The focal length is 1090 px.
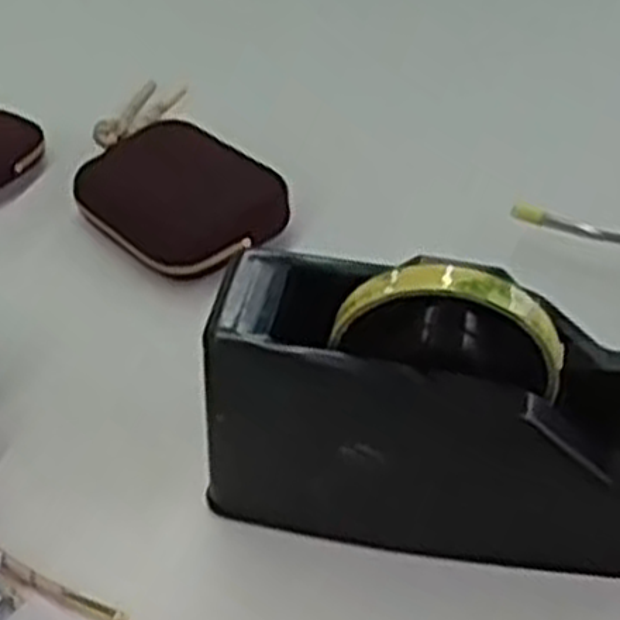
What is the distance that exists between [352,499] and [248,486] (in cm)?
4.2

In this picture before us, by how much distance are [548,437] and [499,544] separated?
0.057 meters

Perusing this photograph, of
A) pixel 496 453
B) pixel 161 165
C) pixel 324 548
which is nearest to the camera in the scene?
pixel 496 453

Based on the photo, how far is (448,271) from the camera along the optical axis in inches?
14.66

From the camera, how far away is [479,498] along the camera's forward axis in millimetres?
393

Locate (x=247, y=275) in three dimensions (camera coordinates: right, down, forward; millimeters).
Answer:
(-23, -13, 404)

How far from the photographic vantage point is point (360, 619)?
1.306 feet

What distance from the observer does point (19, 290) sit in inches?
21.60

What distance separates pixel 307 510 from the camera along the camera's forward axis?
418mm

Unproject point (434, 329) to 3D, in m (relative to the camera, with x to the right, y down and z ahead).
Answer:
(0.045, 0.007, 0.399)

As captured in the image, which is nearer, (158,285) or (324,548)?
(324,548)

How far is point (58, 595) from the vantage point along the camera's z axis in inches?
16.07

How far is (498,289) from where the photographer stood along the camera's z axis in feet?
1.218

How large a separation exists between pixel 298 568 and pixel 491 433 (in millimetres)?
96

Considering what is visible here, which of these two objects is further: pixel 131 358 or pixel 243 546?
pixel 131 358

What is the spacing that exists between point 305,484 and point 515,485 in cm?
7.7

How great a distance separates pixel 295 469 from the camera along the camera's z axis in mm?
407

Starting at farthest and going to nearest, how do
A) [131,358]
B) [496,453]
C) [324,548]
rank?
[131,358], [324,548], [496,453]

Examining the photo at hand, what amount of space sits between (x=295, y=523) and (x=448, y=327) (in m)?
0.099

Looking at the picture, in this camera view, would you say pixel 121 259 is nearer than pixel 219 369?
No

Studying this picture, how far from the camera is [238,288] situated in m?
0.400

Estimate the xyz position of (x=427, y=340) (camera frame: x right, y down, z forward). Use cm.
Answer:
(4.3, 1.1, 40.3)

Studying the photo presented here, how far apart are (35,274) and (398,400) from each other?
24.8cm
